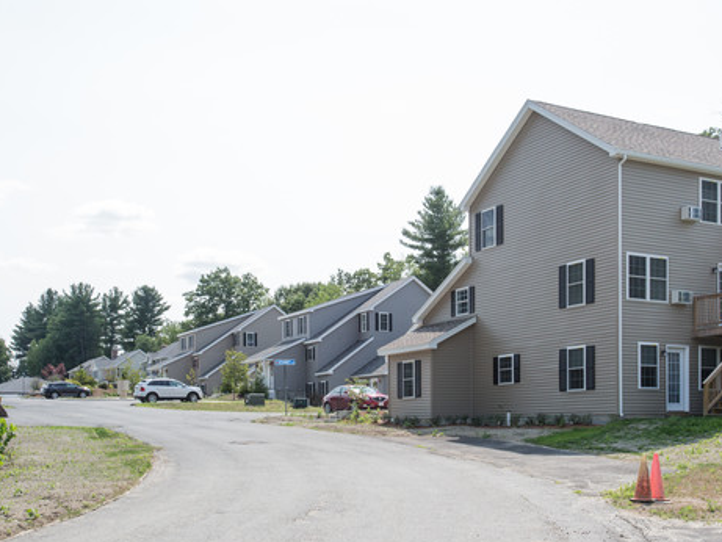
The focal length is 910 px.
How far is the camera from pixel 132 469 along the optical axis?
58.1 ft

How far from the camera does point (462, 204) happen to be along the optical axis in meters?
34.1

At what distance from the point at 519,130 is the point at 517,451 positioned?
13.3m

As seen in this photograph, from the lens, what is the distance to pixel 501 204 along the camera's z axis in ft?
106

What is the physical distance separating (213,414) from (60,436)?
13442mm

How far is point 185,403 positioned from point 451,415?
84.9 feet

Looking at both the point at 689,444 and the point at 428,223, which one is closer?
the point at 689,444

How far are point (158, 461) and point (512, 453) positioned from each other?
8186mm

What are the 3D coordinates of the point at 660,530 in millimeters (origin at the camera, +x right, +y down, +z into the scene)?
(3688, 3193, 11273)

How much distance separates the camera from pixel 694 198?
28.4 m

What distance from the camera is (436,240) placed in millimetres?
78382

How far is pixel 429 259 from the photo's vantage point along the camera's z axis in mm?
78793

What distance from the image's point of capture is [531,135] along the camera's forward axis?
31.0 m

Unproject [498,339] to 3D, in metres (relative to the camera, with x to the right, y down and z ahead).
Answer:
(4.81, 2.37, 31.80)

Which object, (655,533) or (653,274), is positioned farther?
(653,274)

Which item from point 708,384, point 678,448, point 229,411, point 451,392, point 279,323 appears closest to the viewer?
point 678,448

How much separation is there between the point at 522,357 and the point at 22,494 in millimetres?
19585

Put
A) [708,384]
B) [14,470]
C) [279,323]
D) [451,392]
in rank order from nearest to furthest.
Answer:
[14,470] → [708,384] → [451,392] → [279,323]

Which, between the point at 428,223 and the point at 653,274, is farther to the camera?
the point at 428,223

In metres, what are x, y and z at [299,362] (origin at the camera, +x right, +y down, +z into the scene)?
(-4.06, 6.08, 60.63)

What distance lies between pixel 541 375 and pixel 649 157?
7.74 metres

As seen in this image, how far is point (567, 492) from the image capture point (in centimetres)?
1496

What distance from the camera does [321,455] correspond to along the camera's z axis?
20534 millimetres
